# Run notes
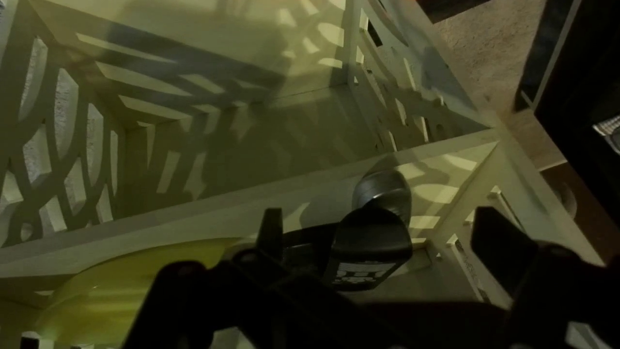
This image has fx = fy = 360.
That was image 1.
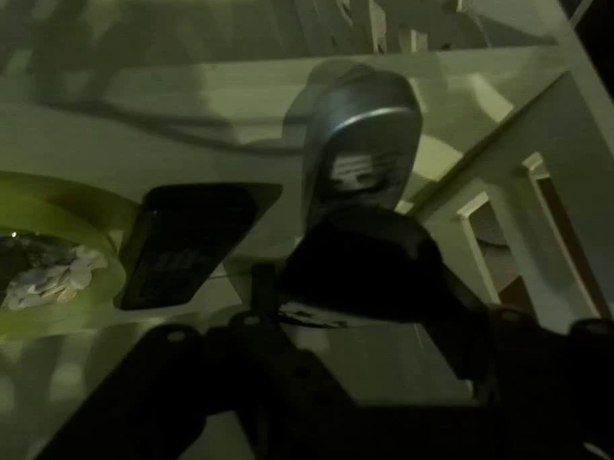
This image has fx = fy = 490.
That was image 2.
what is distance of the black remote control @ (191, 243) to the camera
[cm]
approx. 23.8 cm
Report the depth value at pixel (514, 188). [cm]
approx. 24.7 cm
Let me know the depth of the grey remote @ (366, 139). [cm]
approx. 16.2 cm
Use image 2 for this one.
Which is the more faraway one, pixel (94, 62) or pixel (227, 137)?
pixel (94, 62)
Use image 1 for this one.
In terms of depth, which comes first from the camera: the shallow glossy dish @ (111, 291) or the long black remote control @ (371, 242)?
the long black remote control
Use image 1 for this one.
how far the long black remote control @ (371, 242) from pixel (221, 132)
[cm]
approx. 41.0 cm
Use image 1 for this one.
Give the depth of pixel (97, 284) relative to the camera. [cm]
approx. 24.9 cm
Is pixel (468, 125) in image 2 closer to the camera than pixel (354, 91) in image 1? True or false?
true
